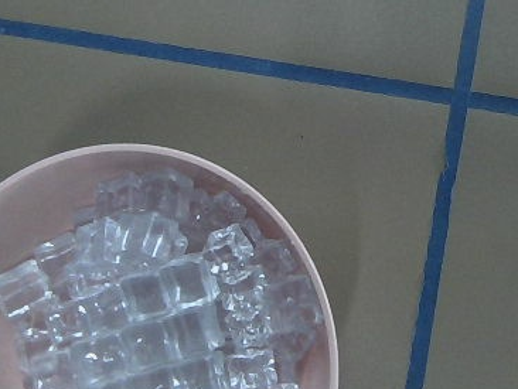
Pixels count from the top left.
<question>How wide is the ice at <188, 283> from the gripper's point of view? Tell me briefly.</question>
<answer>roughly 2.5 centimeters</answer>
